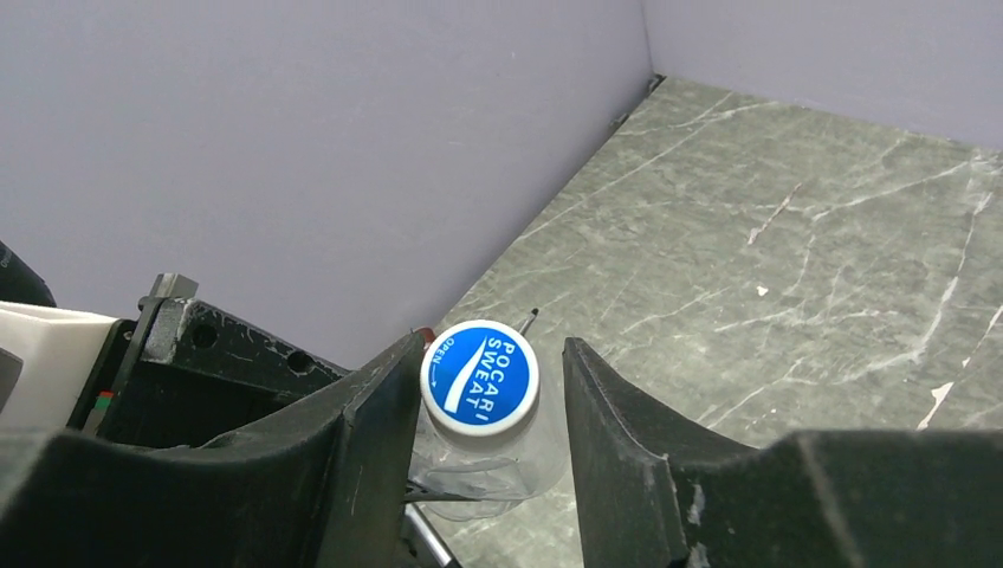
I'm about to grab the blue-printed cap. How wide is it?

0.028 m

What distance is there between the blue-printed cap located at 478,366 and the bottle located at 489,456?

0.022 m

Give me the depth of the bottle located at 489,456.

0.125 m

